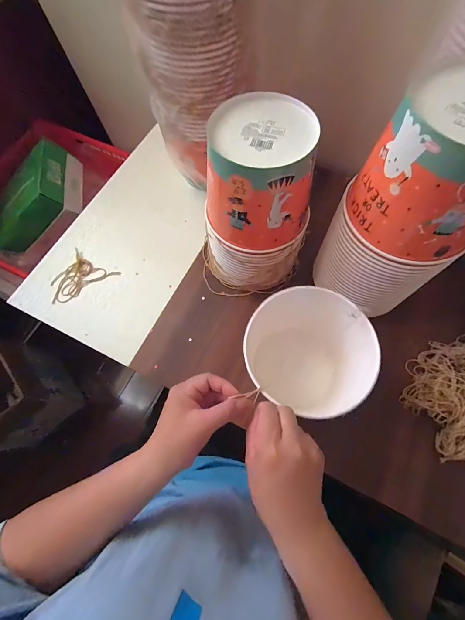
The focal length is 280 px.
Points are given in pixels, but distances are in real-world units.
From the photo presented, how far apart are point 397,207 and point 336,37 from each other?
1.537 ft

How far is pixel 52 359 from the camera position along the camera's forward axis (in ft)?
3.504

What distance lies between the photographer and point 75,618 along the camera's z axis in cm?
19.4

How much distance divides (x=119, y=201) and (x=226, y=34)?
36.1 cm

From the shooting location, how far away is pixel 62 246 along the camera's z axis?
563mm

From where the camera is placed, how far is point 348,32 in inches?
20.30

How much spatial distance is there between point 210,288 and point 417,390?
0.381 meters

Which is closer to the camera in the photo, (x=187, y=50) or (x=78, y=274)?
(x=187, y=50)

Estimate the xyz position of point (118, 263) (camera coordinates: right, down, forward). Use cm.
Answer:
(-22.7, -9.3, 55.5)

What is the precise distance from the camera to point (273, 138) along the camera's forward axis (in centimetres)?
33.2

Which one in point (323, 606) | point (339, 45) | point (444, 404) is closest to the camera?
point (323, 606)

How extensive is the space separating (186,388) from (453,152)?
1.082 feet

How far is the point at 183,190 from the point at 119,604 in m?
0.660

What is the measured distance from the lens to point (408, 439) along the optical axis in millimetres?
425

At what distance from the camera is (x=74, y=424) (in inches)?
40.91

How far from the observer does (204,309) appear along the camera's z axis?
512 millimetres

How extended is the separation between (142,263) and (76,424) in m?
0.813

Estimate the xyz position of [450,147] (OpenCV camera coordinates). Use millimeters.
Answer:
(179, -134, 230)

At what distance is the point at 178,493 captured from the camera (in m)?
0.386

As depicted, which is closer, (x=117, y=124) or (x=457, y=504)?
(x=457, y=504)

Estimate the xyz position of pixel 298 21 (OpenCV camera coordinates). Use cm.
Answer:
(12.2, -53.5, 51.8)

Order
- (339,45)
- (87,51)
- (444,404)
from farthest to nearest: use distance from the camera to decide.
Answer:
1. (87,51)
2. (339,45)
3. (444,404)
